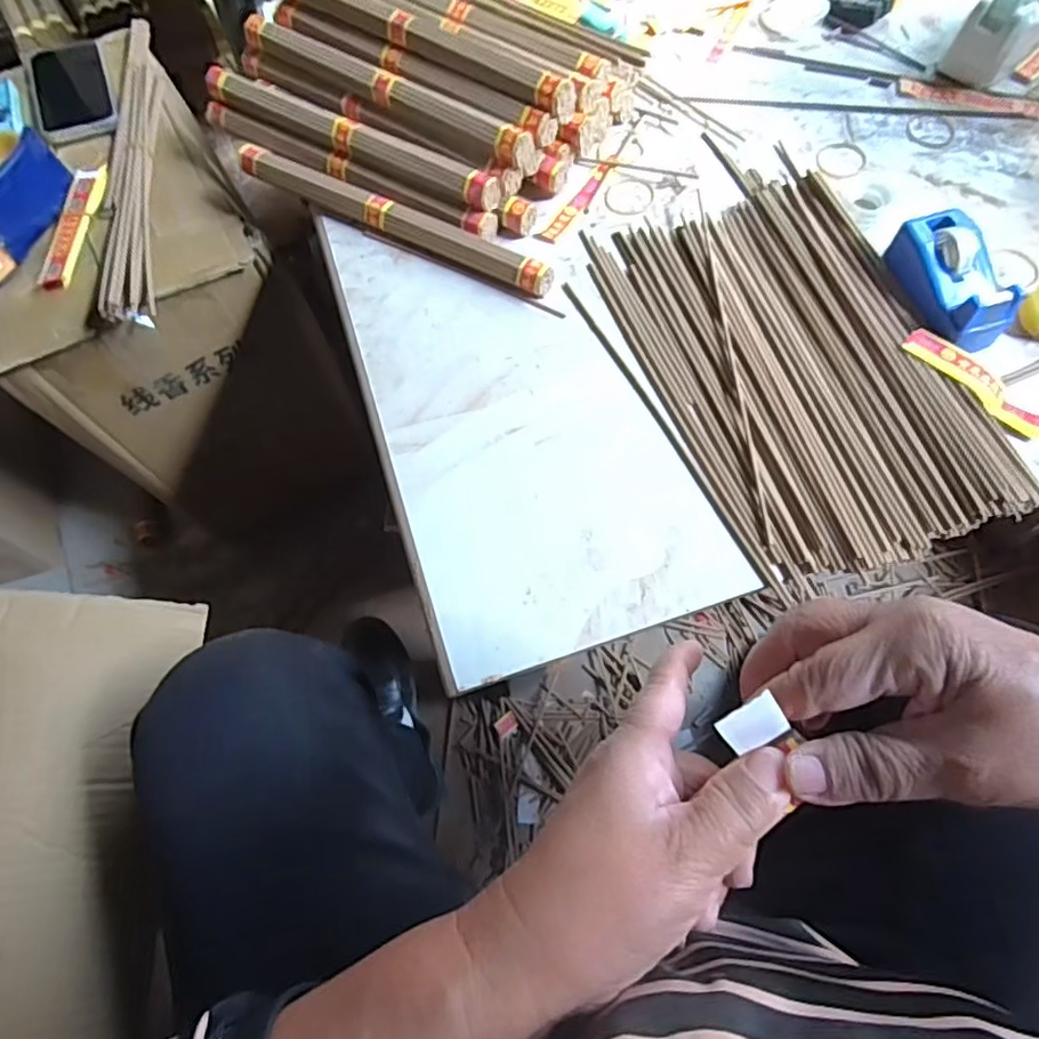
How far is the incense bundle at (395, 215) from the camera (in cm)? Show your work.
Edge pixels: (238, 158), (553, 286)
Actual span: about 29.2 cm
Apparent span = sqrt((553 - 238)^2 + (286 - 158)^2) = 340 px
Focal length: about 660 px
Depth = focal length * actual span / apparent span = 660 * 29.2 / 340 = 56.7 cm
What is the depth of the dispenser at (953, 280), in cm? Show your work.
Edge pixels: (907, 220), (994, 341)
Actual span: about 11.1 cm
Apparent span = sqrt((994 - 907)^2 + (341 - 220)^2) = 149 px
Depth = focal length * actual span / apparent span = 660 * 11.1 / 149 = 49.2 cm
